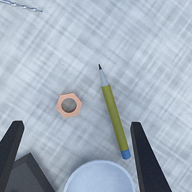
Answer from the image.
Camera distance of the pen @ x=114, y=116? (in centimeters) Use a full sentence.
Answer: The pen @ x=114, y=116 is at a depth of 22.6 cm.
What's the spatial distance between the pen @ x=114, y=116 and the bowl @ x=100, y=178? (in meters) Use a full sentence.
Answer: As the crow flies, the pen @ x=114, y=116 to the bowl @ x=100, y=178 is 0.079 m.
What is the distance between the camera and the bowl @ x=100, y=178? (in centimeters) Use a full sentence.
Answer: The z-distance from the camera to the bowl @ x=100, y=178 is 23.7 cm.
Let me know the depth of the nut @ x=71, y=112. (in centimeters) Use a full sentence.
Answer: The nut @ x=71, y=112 appears at a camera distance of 21.7 cm.
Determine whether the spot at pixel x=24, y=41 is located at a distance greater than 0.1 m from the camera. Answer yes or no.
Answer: yes
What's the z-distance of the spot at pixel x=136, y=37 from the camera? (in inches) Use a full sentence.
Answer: The spot at pixel x=136, y=37 is at a depth of 9.2 in.
